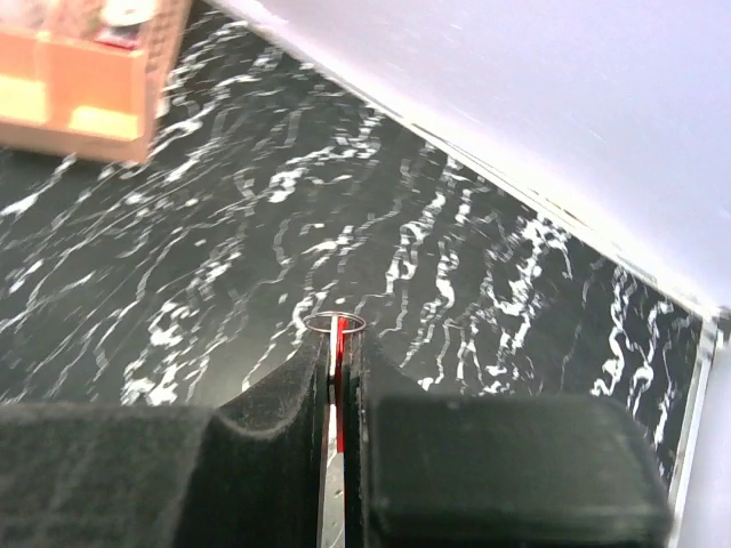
**Question:** Please tell me whether the spot at (30, 201) or the spot at (166, 55) is farther from the camera. Use a full sentence.
**Answer:** When the spot at (30, 201) and the spot at (166, 55) are compared by camera distance, the farther is the spot at (166, 55).

**Question:** Determine the distance from the spot at (166, 55) to the spot at (625, 314). Use a full sentence.
**Answer:** A string stretched from the spot at (166, 55) to the spot at (625, 314) would measure 0.625m.

**Question:** How far into the scene is the spot at (559, 385), counting from the camera? Use a full sentence.
**Answer:** The photo places the spot at (559, 385) at a depth of 0.494m.

**Question:** What's the camera's distance to the spot at (625, 314)? Use a full sentence.
**Answer:** The z-distance from the camera to the spot at (625, 314) is 0.555m.

**Question:** Check whether the distance from the camera to the spot at (568, 172) is below 0.29m.
**Answer:** Nope.

**Question:** The spot at (499, 270) — depth? Use a full sentence.
**Answer:** In camera coordinates, the spot at (499, 270) has a depth of 0.535m.

**Question:** Please tell me the depth of the spot at (593, 338) as seen from the camera. Use a full sentence.
**Answer:** Measured from the camera, the spot at (593, 338) is 0.529m away.

